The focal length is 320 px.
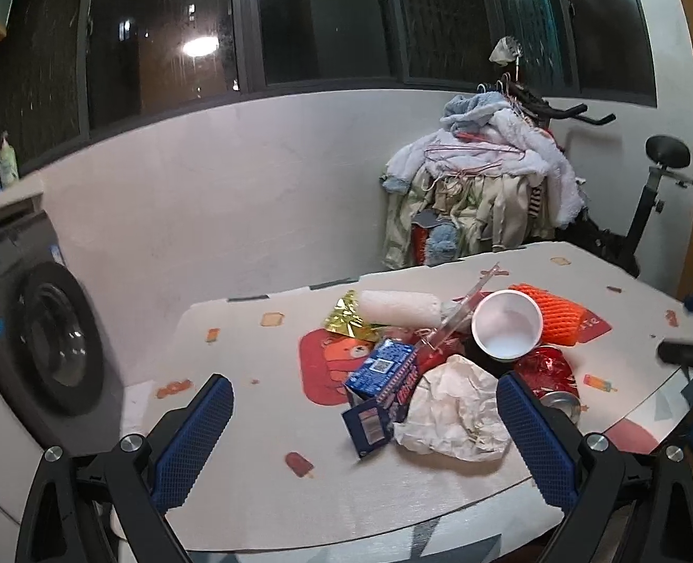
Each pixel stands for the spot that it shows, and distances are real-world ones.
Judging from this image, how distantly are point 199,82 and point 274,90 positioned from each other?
32.1cm

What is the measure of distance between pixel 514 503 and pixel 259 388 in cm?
34.8

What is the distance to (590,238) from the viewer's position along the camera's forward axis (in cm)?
94.7

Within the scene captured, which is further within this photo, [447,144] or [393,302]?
[447,144]

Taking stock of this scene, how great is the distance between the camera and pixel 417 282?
653 mm

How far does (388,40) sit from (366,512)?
179.8 centimetres

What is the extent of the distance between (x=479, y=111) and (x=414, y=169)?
14.25 inches

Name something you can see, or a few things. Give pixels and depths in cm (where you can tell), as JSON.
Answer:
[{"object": "gold wrapper", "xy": [346, 316]}, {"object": "patterned table", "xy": [258, 457], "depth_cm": 31.8}, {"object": "exercise bike", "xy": [648, 205]}, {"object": "blue carton", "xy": [383, 379], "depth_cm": 30.7}, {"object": "white paper cup", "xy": [505, 323], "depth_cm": 35.6}, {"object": "washing machine", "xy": [42, 331]}]

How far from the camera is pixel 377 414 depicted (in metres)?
0.30

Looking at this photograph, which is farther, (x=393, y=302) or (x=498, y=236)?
(x=498, y=236)

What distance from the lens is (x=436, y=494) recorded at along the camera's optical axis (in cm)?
25.4

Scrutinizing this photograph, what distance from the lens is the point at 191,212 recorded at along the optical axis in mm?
1078

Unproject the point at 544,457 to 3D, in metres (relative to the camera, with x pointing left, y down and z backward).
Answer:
(-0.056, 0.051, -0.070)

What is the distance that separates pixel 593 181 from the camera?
1.19 m

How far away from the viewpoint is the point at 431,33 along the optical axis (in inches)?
54.65

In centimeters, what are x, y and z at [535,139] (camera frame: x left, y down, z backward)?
(-63.9, -48.7, -89.4)

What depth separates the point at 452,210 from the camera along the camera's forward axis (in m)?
1.07

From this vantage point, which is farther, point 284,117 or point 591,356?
point 284,117
